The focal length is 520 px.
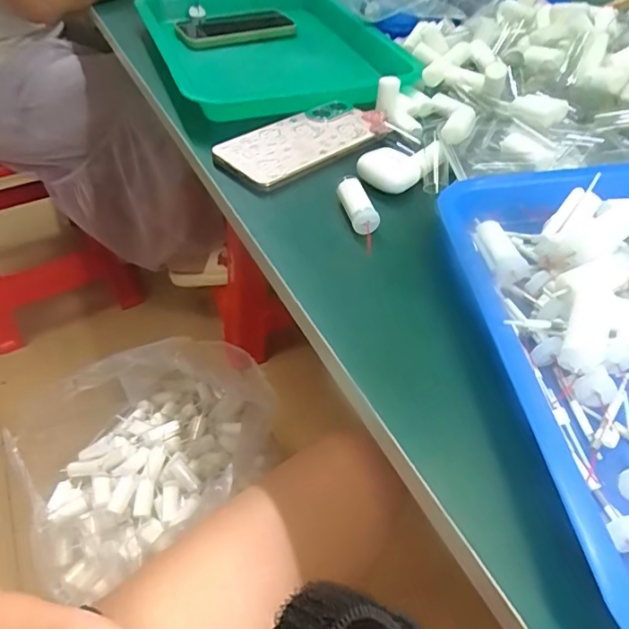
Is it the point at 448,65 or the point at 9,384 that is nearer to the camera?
the point at 448,65

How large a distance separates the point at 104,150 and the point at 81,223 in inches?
7.52

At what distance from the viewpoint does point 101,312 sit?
1.310 meters

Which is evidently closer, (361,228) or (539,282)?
(539,282)

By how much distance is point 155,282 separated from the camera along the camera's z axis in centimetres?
121.2

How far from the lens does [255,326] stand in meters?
1.200

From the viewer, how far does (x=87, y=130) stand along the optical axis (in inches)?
34.15

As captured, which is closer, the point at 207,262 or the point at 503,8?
the point at 503,8

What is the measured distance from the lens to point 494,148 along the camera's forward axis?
0.440 meters

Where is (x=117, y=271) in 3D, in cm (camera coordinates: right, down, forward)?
(-45.6, -10.1, 119.7)

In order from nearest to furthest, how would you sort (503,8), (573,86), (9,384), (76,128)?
(573,86) < (503,8) < (76,128) < (9,384)

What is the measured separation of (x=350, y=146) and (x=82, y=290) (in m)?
0.988

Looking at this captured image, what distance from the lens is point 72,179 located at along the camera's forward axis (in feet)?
3.160

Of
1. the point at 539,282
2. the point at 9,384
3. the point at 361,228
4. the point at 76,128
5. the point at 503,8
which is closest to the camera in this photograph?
the point at 539,282

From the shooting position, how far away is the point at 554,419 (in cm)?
28.0

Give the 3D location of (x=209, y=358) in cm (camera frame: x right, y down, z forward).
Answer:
(-14.1, 5.9, 69.1)

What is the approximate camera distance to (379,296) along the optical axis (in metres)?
0.365

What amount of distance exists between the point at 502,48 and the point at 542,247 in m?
0.358

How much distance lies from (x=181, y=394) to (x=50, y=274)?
56.9cm

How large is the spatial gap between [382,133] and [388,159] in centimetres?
7.8

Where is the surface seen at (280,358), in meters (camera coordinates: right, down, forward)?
(-0.080, 0.106, 1.234)

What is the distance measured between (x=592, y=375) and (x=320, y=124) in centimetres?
34.4

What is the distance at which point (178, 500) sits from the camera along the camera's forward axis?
625 mm
